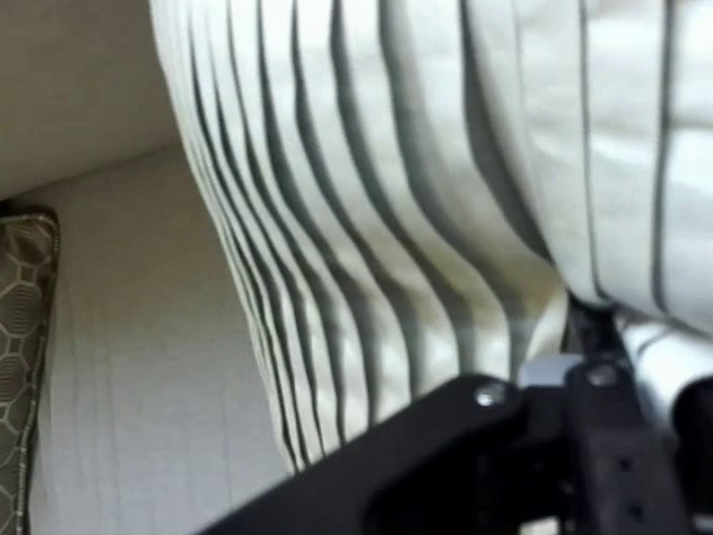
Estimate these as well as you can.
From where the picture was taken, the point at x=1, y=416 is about 838 millimetres away.
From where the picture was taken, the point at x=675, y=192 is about 126 millimetres away.
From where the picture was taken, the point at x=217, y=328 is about 613 millimetres away.
